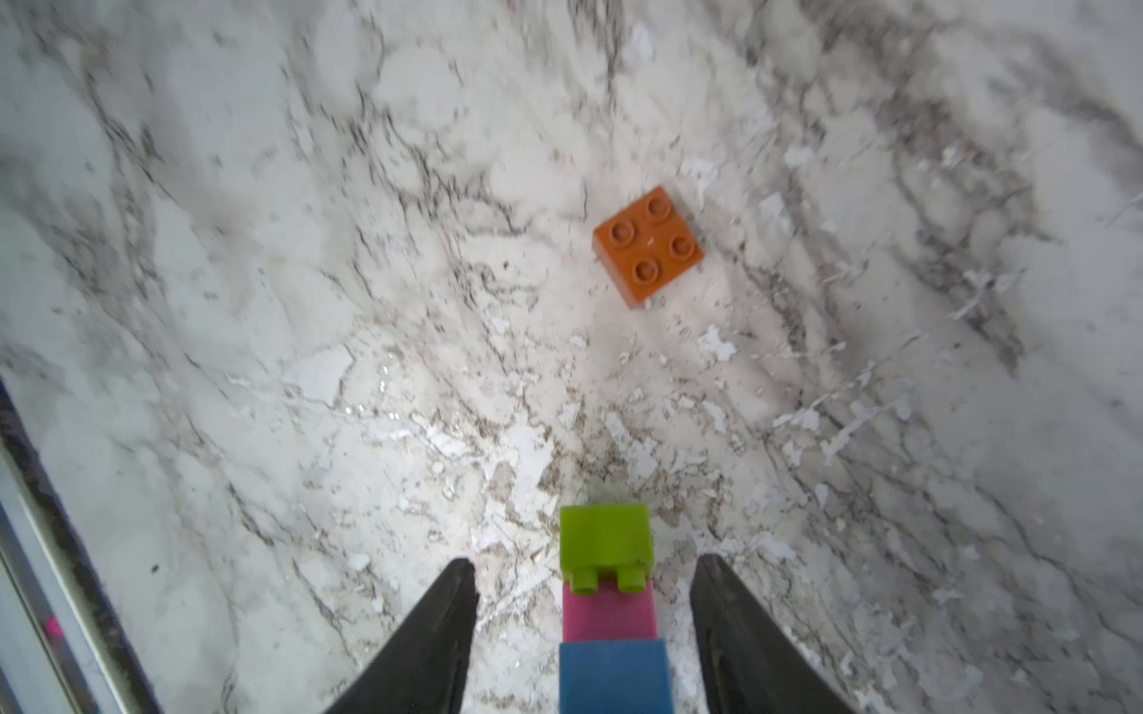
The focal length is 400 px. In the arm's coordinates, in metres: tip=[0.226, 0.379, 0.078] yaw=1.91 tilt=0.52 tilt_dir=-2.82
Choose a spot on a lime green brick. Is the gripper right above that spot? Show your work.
Lime green brick: pixel (605, 534)
Going straight down, the gripper lands at: (575, 518)
Offset right in the picture ≈ 0.009 m
Offset up in the picture ≈ -0.004 m
Picture right, in the arm's axes = (cos(yaw), sin(yaw)) = (cos(1.91), sin(1.91)) = (-0.333, 0.943)
Picture up, in the arm's axes = (-sin(yaw), cos(yaw)) = (-0.943, -0.333)
Move = offset right × picture right + offset up × picture up = 0.009 × (-0.333, 0.943) + (-0.004) × (-0.943, -0.333) = (0.001, 0.010) m
New position = tip + move = (0.226, 0.379) + (0.001, 0.010) = (0.227, 0.389) m
Distance to move = √(0.001² + 0.010²) = 0.010 m
Lined up (within 0.02 m)? 0.010 < 0.02, so yes
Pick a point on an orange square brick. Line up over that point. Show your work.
Orange square brick: pixel (645, 244)
Going straight down, the gripper lands at: (575, 518)
Offset right in the picture ≈ 0.025 m
Offset up in the picture ≈ 0.093 m
Picture right, in the arm's axes = (cos(yaw), sin(yaw)) = (cos(1.91), sin(1.91)) = (-0.333, 0.943)
Picture up, in the arm's axes = (-sin(yaw), cos(yaw)) = (-0.943, -0.333)
Move = offset right × picture right + offset up × picture up = 0.025 × (-0.333, 0.943) + 0.093 × (-0.943, -0.333) = (-0.096, -0.007) m
New position = tip + move = (0.226, 0.379) + (-0.096, -0.007) = (0.130, 0.372) m
Distance to move = √((-0.096)² + (-0.007)²) = 0.096 m
Lined up before moving (within 0.02 m)? 0.096 ≥ 0.02, so no
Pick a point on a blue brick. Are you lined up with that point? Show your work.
Blue brick: pixel (613, 675)
Going straight down, the gripper lands at: (575, 518)
Offset right in the picture ≈ 0.010 m
Offset up in the picture ≈ -0.033 m
Picture right, in the arm's axes = (cos(yaw), sin(yaw)) = (cos(1.91), sin(1.91)) = (-0.333, 0.943)
Picture up, in the arm's axes = (-sin(yaw), cos(yaw)) = (-0.943, -0.333)
Move = offset right × picture right + offset up × picture up = 0.010 × (-0.333, 0.943) + (-0.033) × (-0.943, -0.333) = (0.028, 0.020) m
New position = tip + move = (0.226, 0.379) + (0.028, 0.020) = (0.254, 0.399) m
Distance to move = √(0.028² + 0.020²) = 0.034 m
Lined up (within 0.02 m)? 0.034 ≥ 0.02, so no
